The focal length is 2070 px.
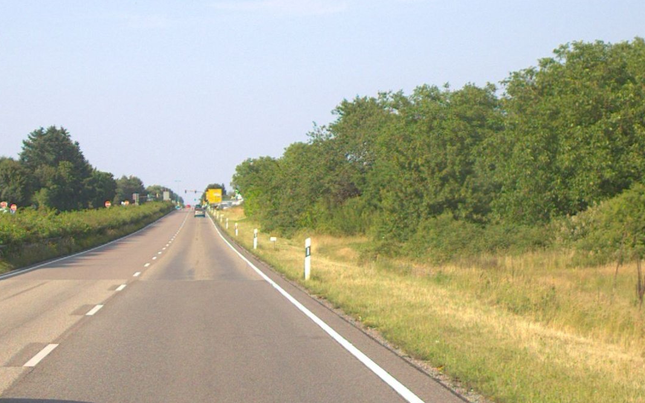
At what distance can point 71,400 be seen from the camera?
17.0 meters

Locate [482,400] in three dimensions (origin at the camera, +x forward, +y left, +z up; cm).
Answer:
(1752, -134, -167)

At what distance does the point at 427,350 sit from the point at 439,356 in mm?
511

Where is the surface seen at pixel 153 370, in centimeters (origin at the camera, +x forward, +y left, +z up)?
(2019, 166, -164)

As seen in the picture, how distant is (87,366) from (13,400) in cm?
387

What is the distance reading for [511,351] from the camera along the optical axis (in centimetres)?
2424

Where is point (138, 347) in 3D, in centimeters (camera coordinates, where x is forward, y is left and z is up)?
(2408, 215, -169)

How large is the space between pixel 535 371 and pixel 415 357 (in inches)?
76.5

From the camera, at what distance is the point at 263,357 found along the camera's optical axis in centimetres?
2225

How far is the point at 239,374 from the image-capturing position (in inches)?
783

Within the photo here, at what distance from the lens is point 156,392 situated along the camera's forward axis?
17.8 meters

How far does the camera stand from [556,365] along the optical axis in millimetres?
22154

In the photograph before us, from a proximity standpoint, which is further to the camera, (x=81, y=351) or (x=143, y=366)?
(x=81, y=351)

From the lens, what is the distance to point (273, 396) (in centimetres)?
1744

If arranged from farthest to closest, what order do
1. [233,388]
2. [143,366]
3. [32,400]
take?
[143,366] > [233,388] > [32,400]

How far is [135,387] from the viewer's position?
18319 millimetres

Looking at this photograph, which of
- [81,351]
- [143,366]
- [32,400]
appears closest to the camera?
[32,400]

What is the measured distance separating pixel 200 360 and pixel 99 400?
4725mm

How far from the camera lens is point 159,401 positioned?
1685 centimetres

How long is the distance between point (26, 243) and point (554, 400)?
5164 cm

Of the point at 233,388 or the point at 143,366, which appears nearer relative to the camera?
the point at 233,388

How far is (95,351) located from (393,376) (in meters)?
4.67
